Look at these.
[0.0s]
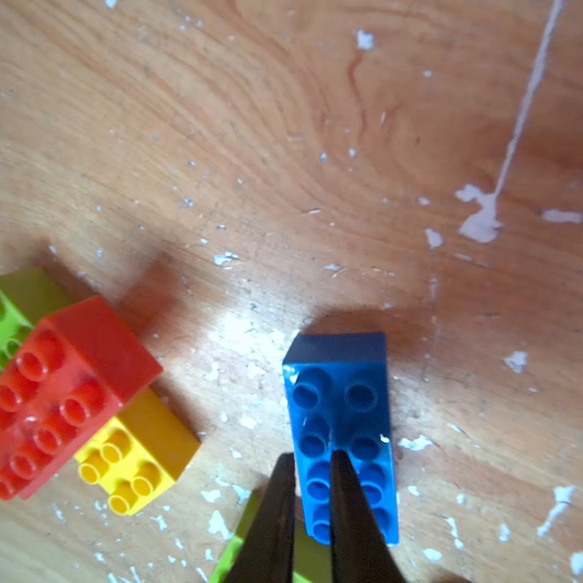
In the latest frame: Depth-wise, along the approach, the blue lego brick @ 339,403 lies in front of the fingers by 0.011 metres.
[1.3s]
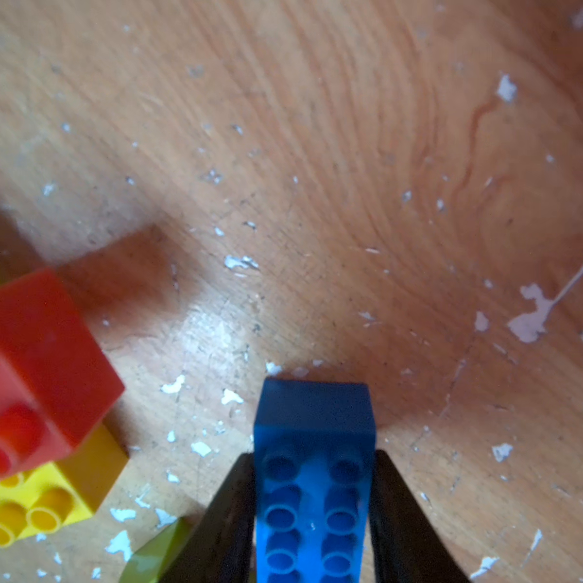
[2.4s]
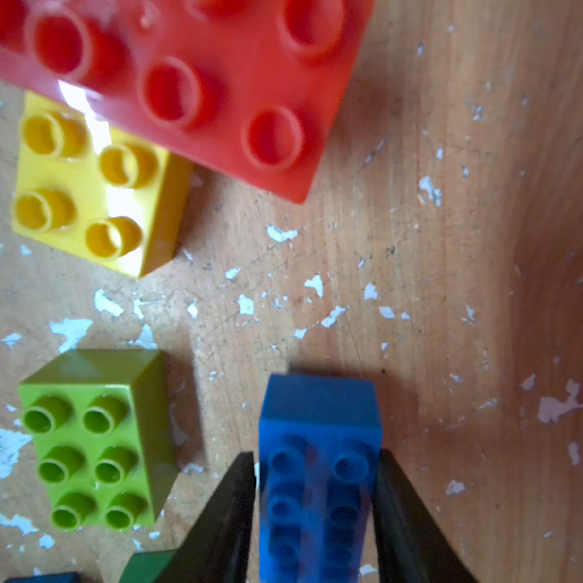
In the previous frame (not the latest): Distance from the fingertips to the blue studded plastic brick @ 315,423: 0.020 metres.
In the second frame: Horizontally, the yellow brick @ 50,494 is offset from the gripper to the left.
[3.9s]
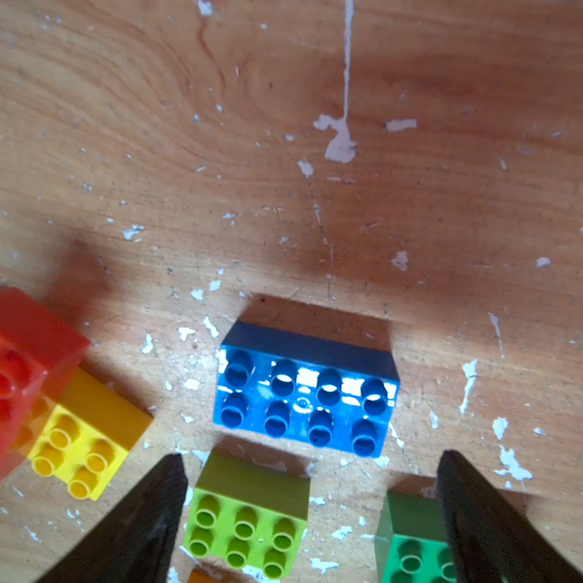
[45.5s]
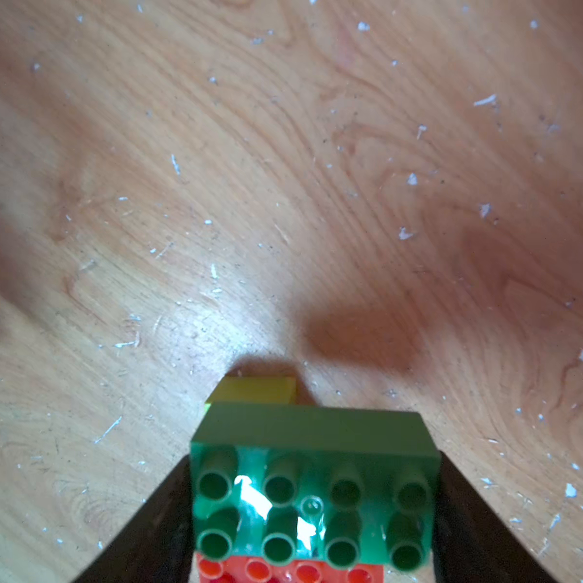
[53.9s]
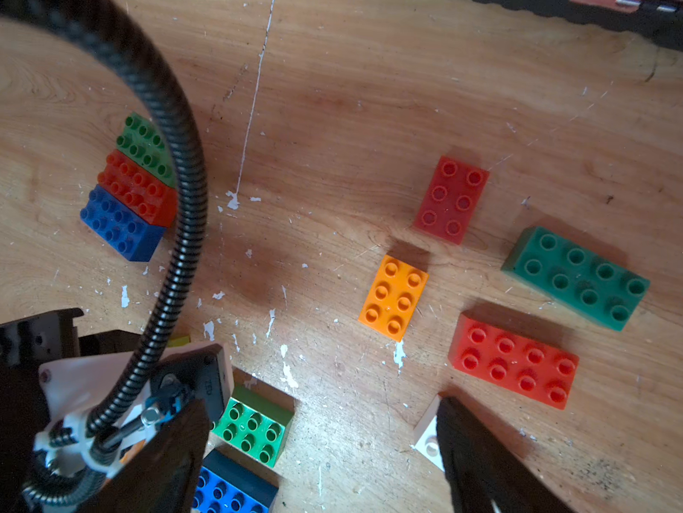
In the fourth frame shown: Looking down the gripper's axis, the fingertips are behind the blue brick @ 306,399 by 0.025 metres.
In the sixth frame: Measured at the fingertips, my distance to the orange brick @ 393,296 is 0.114 metres.
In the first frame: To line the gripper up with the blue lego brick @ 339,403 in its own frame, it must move 0.014 metres up.
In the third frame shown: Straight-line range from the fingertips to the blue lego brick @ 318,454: 0.014 metres.
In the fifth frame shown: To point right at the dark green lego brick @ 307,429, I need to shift 0.002 metres left and 0.021 metres up.
